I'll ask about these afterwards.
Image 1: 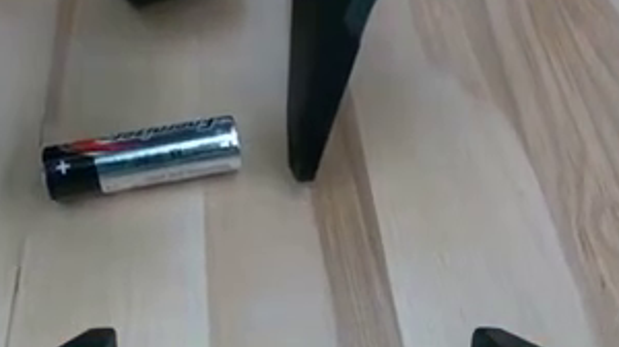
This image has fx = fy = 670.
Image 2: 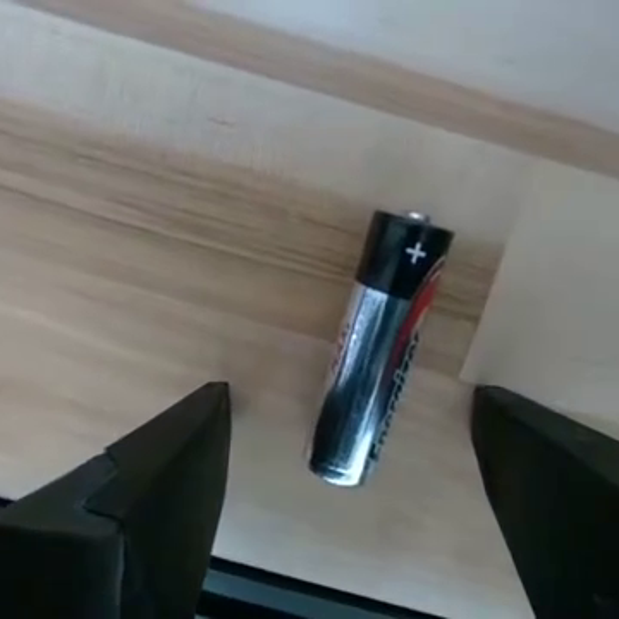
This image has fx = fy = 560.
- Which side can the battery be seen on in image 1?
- Left
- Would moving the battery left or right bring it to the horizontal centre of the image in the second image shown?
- Left
